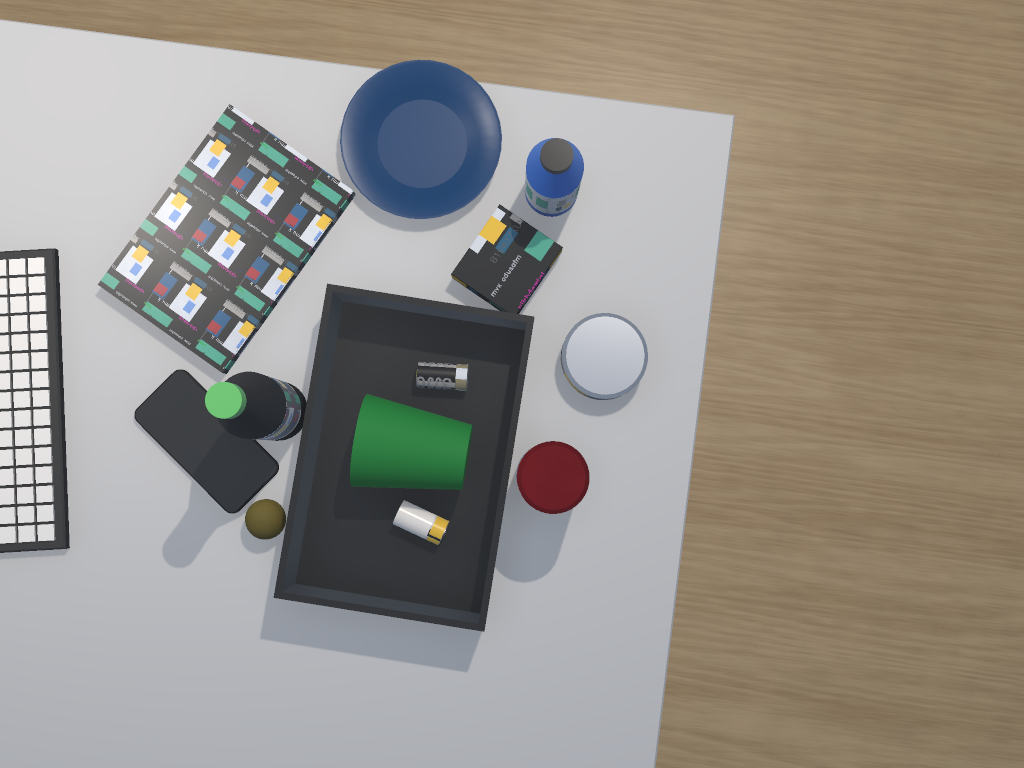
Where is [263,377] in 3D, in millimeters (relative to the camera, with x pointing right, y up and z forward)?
(-221, 6, 1059)

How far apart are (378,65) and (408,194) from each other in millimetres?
709

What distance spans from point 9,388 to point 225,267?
0.805ft

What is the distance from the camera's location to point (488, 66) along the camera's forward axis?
1840 mm

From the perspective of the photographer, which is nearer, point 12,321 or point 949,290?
point 12,321

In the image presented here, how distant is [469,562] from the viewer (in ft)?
3.899

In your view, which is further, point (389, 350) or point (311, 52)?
point (311, 52)

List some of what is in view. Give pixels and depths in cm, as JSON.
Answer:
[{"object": "bottle", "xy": [553, 176], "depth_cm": 109.0}]

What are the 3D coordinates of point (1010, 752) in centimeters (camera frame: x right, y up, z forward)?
(74.4, -55.0, 177.8)

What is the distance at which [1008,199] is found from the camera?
1829mm

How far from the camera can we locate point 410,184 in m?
1.211

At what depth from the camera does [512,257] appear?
3.873 feet

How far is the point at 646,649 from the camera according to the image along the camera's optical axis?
1186mm

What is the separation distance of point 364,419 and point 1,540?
15.37 inches

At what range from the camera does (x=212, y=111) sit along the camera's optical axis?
3.999 ft

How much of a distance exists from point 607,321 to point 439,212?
20.1 cm

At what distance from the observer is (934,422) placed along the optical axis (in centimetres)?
180.8

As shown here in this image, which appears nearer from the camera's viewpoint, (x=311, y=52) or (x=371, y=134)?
(x=371, y=134)
